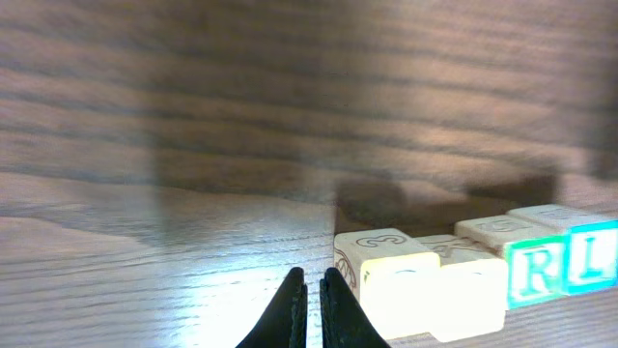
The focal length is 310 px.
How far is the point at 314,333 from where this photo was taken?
0.449ft

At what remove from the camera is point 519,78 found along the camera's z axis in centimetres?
14.7

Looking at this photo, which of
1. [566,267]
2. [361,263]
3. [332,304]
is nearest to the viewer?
[332,304]

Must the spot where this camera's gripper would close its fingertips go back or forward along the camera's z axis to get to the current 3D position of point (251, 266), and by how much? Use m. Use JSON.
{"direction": "forward", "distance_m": 0.031}

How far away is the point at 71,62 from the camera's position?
0.339 ft

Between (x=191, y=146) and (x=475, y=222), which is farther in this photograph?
(x=475, y=222)

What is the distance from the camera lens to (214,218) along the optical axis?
121mm

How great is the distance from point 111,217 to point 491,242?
0.146 meters

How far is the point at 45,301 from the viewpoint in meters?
0.110

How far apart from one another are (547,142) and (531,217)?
0.137ft

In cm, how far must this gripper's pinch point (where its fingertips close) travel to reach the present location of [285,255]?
3.6

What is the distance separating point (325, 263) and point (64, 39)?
125mm

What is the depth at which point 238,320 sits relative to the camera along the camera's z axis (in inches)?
5.04

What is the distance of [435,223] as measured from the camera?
14.5cm

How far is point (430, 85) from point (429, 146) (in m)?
0.026

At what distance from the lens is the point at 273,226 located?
4.99 inches

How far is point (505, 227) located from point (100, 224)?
0.162 meters

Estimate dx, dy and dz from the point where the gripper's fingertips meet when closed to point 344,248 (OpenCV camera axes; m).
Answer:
(0.014, -0.005, 0.026)

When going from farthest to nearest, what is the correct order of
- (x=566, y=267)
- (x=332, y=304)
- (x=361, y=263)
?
1. (x=566, y=267)
2. (x=361, y=263)
3. (x=332, y=304)

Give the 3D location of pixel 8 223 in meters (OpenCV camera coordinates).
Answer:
(-0.102, 0.017, 0.104)

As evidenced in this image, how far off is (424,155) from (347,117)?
4.0 cm

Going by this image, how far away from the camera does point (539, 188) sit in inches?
6.22

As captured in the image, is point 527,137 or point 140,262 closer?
point 140,262

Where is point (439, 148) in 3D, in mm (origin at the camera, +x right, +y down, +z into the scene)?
(58, -12, 141)

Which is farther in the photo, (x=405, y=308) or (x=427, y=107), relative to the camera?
(x=427, y=107)

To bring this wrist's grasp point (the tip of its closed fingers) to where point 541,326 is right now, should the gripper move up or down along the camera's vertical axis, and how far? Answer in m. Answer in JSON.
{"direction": "down", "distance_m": 0.049}

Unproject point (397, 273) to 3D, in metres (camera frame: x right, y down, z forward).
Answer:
(0.030, 0.034, 0.107)
